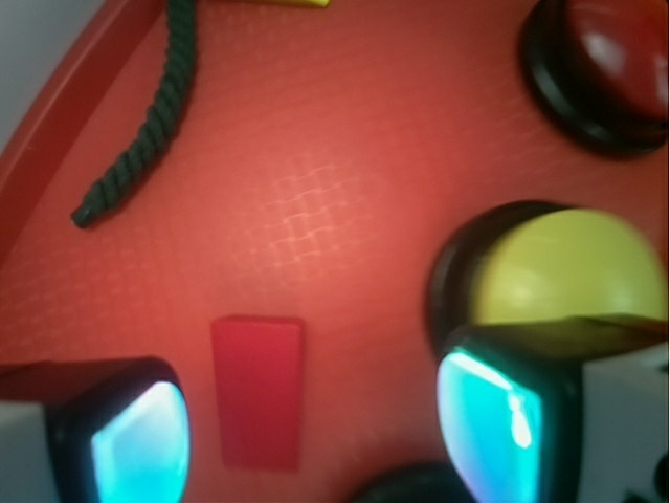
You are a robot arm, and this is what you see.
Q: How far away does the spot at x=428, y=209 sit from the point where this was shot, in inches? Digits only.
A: 5.7
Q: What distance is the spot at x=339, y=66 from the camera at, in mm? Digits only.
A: 151
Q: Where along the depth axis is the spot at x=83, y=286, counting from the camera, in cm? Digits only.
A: 14.5
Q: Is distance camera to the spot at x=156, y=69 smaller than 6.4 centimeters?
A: Nope.
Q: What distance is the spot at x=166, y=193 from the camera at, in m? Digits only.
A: 0.148
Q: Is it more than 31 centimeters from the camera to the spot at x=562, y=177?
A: Nope.
